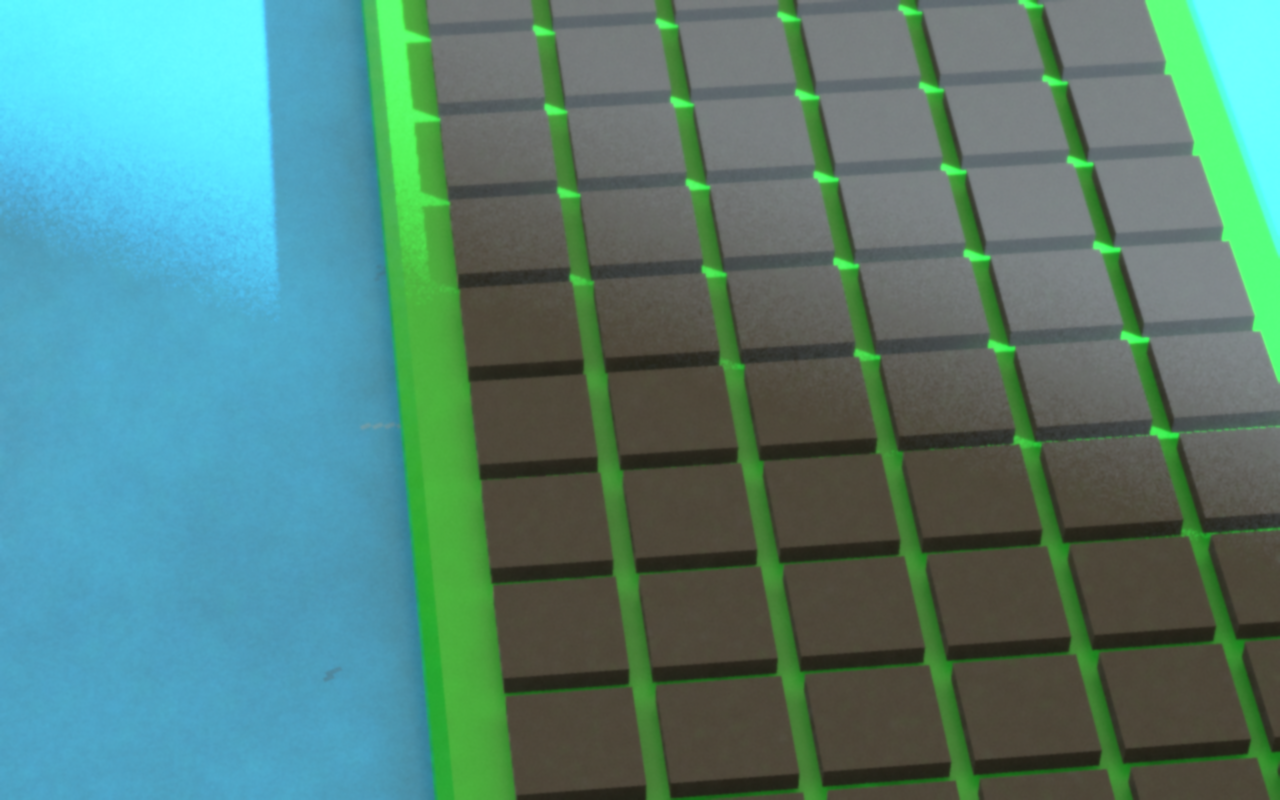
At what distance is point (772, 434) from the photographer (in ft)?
1.562

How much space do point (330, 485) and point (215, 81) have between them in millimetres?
91

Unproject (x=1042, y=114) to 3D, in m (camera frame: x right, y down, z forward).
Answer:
(0.060, -0.043, 0.526)

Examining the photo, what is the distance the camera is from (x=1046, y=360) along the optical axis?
0.488 meters

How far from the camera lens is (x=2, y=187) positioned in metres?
0.535

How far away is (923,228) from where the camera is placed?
507mm

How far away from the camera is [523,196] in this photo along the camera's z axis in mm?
510

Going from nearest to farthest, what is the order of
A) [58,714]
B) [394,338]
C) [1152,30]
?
[58,714] < [394,338] < [1152,30]

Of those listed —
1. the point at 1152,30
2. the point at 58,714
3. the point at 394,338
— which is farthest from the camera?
the point at 1152,30

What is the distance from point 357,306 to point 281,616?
6.2 centimetres

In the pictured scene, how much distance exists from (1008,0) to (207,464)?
14.8 cm

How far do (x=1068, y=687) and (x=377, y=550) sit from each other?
9.9 cm

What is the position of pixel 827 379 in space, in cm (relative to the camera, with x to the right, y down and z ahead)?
(2.6, -0.3, 48.4)

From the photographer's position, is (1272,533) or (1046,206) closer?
(1272,533)

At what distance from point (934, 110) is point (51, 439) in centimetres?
14.1

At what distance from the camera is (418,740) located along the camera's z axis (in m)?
0.459

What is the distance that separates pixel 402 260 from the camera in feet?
1.654

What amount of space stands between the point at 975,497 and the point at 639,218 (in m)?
0.071

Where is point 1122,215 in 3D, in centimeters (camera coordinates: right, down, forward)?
(7.0, -2.7, 51.0)

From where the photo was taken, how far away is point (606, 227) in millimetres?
506

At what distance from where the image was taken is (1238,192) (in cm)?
51.8
